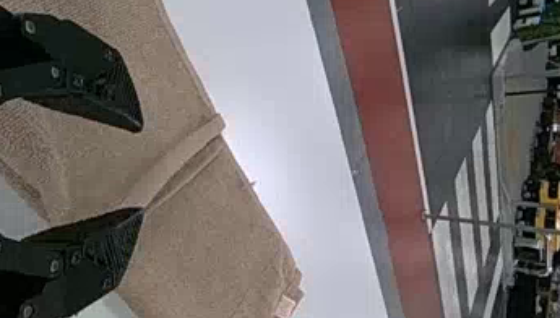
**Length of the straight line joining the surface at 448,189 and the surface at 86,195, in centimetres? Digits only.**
426.8

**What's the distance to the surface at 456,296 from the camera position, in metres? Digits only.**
4.178

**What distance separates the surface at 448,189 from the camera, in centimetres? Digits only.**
399.5

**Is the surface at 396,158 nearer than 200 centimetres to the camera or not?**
Nope.

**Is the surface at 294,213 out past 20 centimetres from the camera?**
Yep.

